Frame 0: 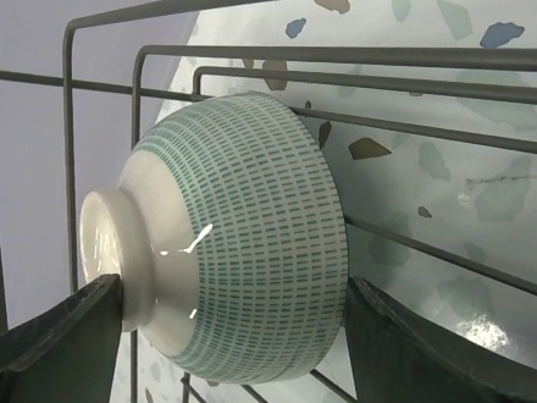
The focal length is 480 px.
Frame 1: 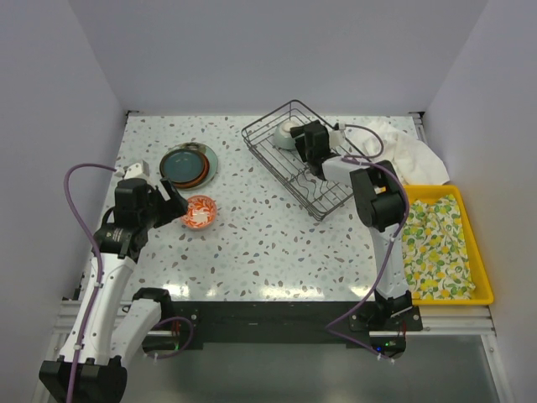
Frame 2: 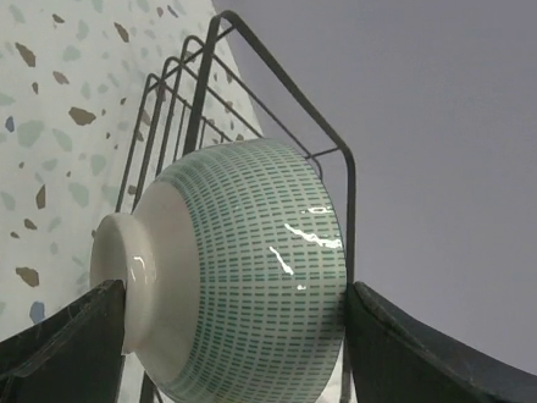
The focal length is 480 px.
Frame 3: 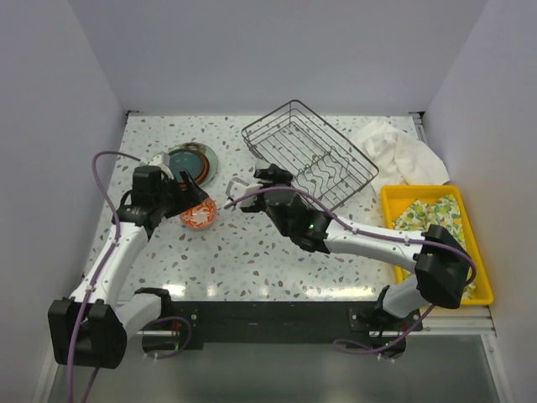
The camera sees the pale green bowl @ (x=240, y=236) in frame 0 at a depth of 12.8 cm.
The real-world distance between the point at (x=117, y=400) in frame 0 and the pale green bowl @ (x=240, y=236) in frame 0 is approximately 36.7 cm.
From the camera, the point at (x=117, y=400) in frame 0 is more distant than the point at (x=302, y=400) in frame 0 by 21.0 cm.
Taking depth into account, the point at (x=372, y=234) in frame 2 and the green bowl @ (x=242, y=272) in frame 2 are 52.2 cm apart.
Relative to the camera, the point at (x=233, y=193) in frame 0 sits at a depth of 12.9 cm.
